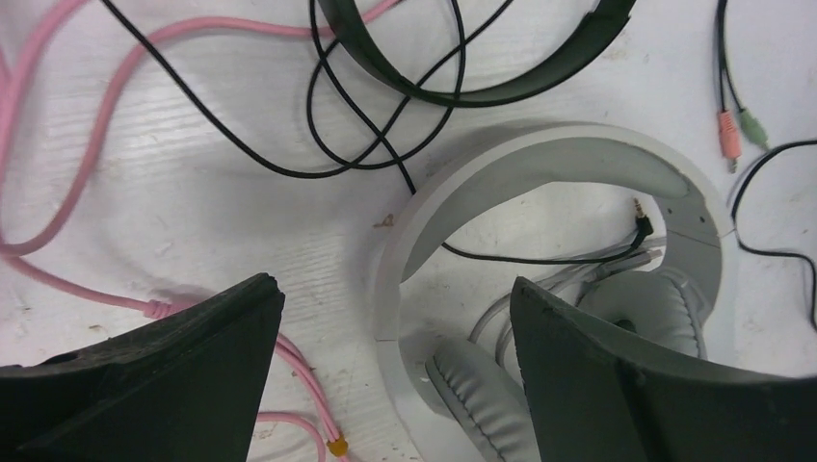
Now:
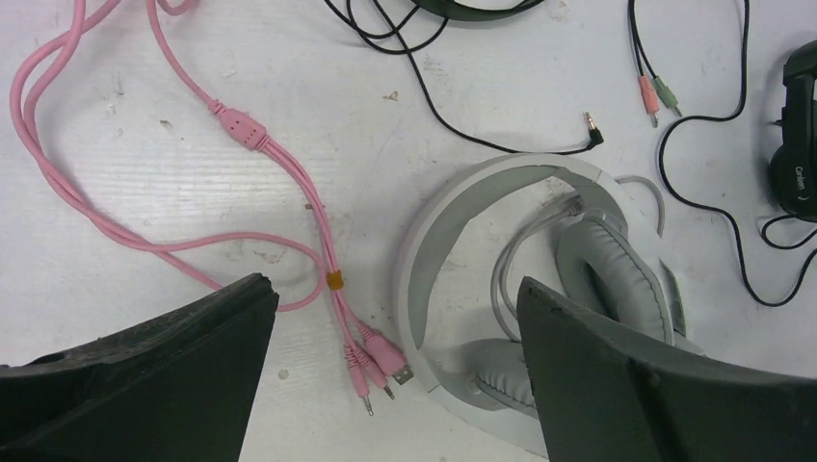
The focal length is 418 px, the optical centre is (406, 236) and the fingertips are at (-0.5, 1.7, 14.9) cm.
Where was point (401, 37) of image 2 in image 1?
[389, 144]
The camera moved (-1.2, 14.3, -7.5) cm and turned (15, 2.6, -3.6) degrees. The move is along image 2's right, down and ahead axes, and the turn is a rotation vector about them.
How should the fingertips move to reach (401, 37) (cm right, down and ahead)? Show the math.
In image 1: (389, 144)
Lens distortion: small
With the camera's turn undone = (389, 144) rotated by (-15, -2.6, 3.6) degrees = (373, 253)
Shift in y = 253 − 37 = 216 px
Pixels from centre = 253 − 236 = 17 px
Depth = (focal length × move down − pixels from centre × move ahead) / shift = (418 × 14.3 − 17 × (-7.5)) / 216 = (5977.4 − (-127.5)) / 216 = 6104.9 / 216 = 28.3 cm
Right of the camera = (x − centre x) × depth / focal length = (401 − 406) × 28.3 / 418 = -0.3 cm
Down from the camera = (y − centre y) × depth / focal length = (37 − 236) × 28.3 / 418 = -13.5 cm
From the fingertips = (right, down, depth) − fingertips = (-0.3, -13.5, 28.3) − (-0.5, 1.7, 14.9) = (0.2, -15.2, 13.4) cm
Would closing now pinch that exact spot? no
